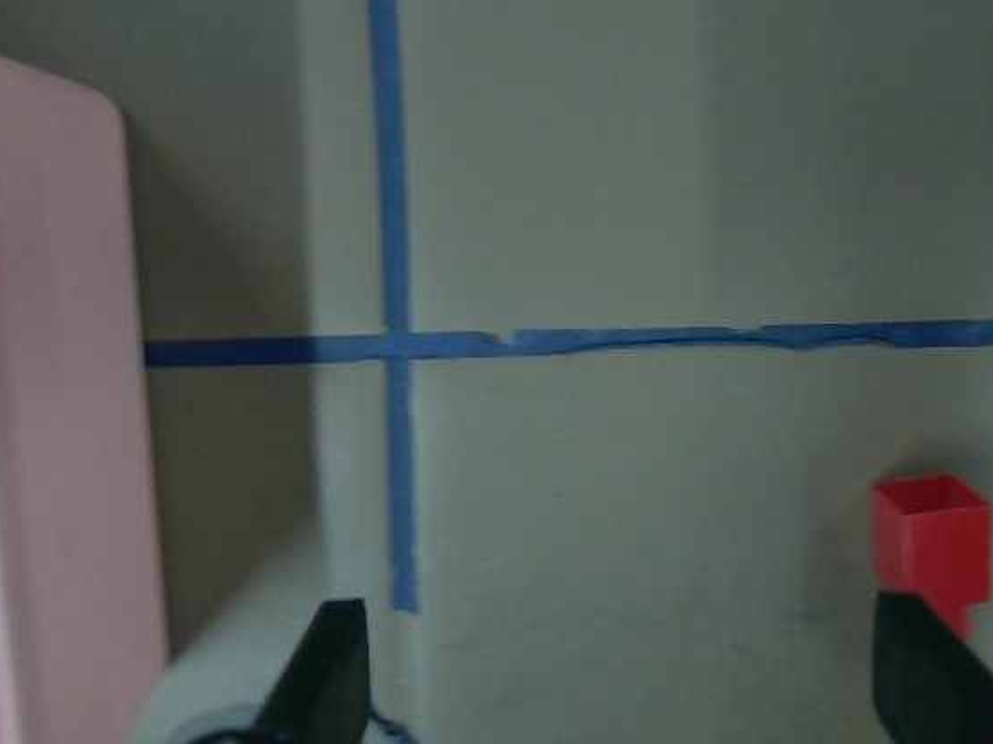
- the red block distance (gripper tips) (cm): 17
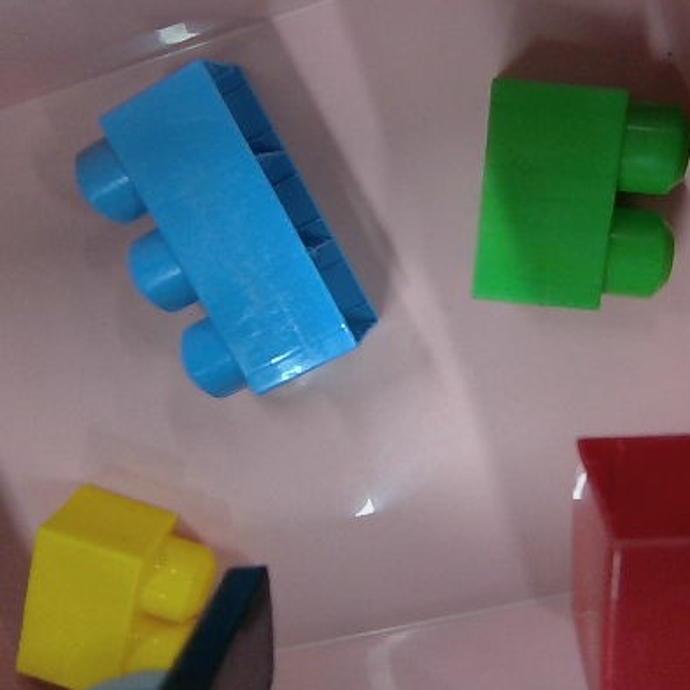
- the yellow block distance (gripper tips) (cm): 18
